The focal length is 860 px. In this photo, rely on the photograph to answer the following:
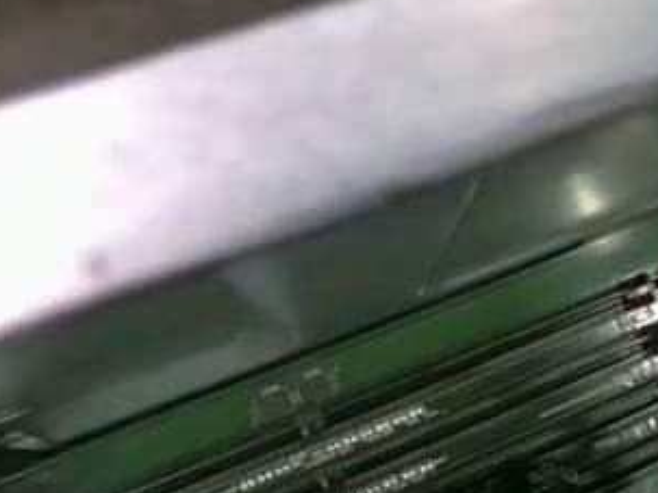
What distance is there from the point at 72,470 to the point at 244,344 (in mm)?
42

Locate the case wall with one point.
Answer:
(433, 87)

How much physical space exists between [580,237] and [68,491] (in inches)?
4.29

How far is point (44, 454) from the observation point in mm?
173

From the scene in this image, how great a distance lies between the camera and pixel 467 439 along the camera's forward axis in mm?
169

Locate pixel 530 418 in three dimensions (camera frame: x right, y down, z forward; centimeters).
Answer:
(4.0, 3.4, 16.9)

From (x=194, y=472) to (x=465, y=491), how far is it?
51mm

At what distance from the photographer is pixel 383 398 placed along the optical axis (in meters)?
0.171

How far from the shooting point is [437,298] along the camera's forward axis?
0.572ft

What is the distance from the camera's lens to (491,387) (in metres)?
0.171

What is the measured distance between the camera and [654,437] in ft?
0.549

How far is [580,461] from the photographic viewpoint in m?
0.167

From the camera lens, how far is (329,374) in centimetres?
17.3

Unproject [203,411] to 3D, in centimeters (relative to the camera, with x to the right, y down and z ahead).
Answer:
(-2.3, 3.1, 17.3)
